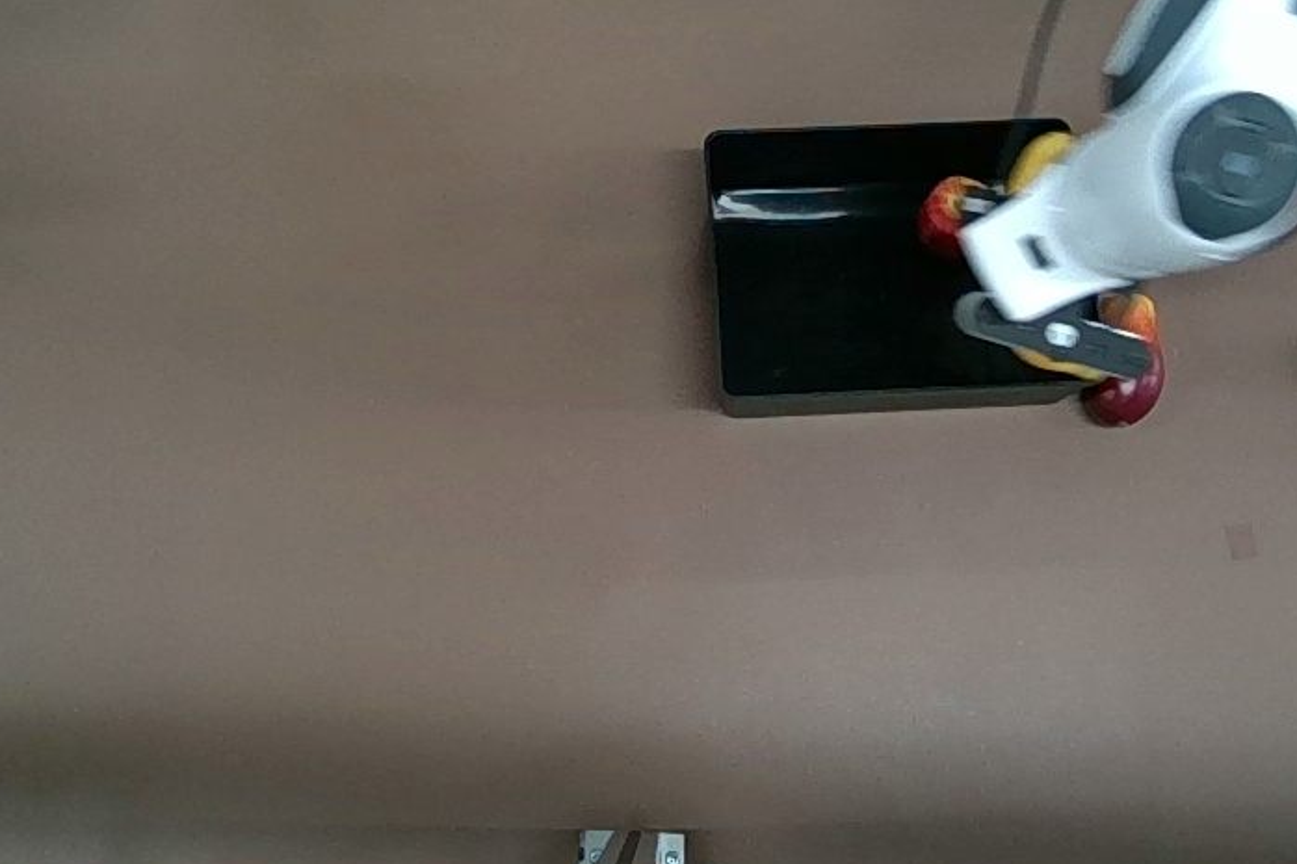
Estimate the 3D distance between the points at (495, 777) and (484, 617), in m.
0.13
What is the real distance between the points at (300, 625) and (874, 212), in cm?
63.0
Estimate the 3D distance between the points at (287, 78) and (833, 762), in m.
0.81
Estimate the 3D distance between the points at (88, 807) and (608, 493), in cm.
48.8
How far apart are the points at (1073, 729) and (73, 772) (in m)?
0.82
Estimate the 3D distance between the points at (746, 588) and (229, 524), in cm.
45.0
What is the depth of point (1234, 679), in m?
1.01
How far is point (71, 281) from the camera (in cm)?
112.4
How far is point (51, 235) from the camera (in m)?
1.14
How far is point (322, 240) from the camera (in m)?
1.14
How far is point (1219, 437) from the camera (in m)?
1.08
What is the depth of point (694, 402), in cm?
108.6
